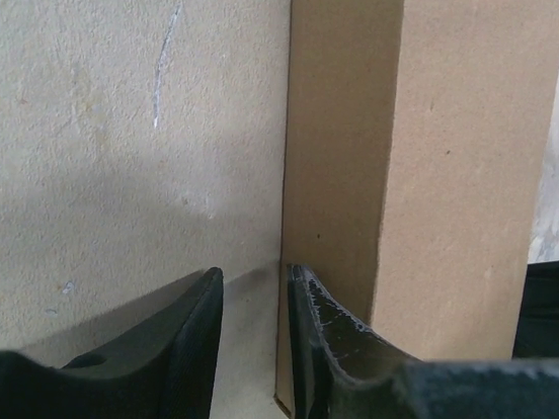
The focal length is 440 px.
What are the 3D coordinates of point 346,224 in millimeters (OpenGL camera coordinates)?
(21, -4, -135)

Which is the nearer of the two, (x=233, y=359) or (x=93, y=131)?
(x=93, y=131)

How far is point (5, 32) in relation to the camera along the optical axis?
0.104 metres

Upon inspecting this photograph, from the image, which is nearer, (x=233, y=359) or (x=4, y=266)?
(x=4, y=266)

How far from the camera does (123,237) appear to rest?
0.132 m

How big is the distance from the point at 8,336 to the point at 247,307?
7.8cm

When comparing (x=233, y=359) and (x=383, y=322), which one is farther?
(x=233, y=359)

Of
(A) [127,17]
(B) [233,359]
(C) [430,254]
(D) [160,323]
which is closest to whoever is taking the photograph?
(D) [160,323]

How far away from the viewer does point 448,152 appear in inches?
5.21

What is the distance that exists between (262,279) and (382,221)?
0.061m

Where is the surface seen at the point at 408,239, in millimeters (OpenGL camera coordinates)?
(39, -9, -131)

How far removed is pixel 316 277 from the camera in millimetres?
136

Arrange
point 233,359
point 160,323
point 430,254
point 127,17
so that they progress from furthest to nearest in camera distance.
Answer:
point 233,359, point 430,254, point 127,17, point 160,323

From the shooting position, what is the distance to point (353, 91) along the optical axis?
12.7cm

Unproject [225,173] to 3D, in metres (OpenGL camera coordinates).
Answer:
(-0.018, 0.012, -0.148)

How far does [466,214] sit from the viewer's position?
0.145m

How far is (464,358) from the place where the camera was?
0.546ft

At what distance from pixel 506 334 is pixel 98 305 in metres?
0.160

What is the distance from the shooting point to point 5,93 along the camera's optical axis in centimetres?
10.7

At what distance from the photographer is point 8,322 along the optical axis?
0.119m

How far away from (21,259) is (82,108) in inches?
1.72

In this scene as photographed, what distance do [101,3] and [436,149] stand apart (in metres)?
0.102

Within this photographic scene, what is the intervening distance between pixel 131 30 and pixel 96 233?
5.8 centimetres
